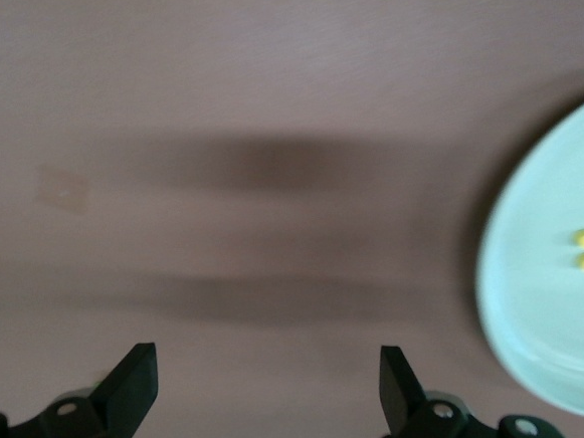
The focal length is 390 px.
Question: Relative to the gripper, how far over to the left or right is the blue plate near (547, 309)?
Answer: right by 15.7 centimetres

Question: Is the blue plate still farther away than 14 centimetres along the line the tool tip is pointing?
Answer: no

